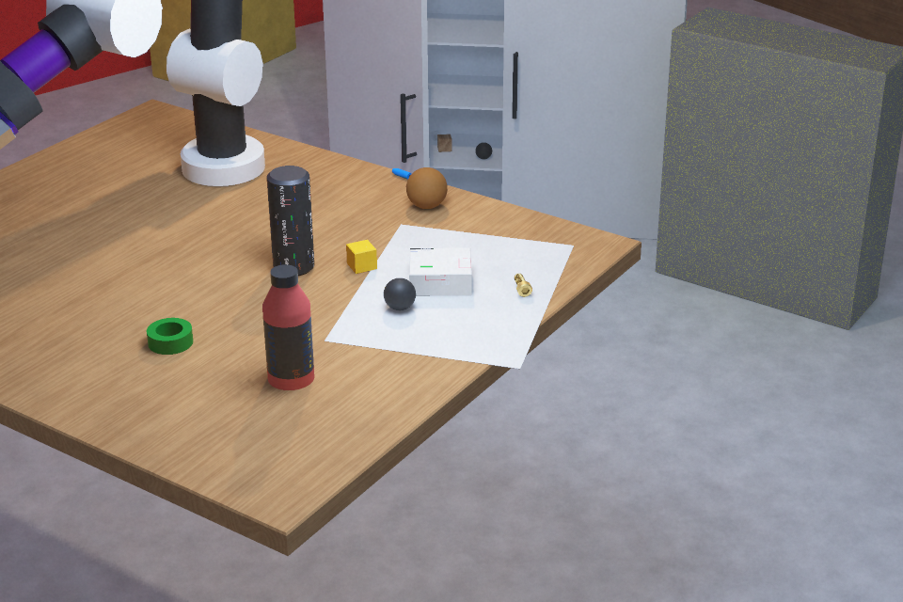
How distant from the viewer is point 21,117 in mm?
1742

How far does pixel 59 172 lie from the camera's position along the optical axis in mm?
2230

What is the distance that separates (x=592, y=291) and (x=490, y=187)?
1905mm

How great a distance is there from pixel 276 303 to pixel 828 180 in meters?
1.758

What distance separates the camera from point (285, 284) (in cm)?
167.8

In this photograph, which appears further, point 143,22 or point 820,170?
point 820,170

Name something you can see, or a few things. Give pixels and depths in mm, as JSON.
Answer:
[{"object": "cube", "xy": [361, 256], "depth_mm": 1954}, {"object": "bottle", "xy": [288, 331], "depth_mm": 1695}]

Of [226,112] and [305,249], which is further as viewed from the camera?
[226,112]

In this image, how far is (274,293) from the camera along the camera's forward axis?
5.536ft

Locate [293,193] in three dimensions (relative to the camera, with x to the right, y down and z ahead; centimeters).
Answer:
(-19.4, -13.2, 189.8)

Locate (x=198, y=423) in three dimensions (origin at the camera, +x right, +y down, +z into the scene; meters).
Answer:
(-0.274, 0.133, 1.678)

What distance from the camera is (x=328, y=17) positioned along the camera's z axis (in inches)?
135.04

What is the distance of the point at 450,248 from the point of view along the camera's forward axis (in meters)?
1.955

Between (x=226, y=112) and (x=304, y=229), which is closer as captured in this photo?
(x=304, y=229)

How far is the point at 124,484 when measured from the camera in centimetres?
281.2

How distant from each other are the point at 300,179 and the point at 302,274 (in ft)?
0.427

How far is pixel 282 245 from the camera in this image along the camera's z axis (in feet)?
6.350

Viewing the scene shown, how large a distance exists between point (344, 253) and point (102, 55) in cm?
270.2
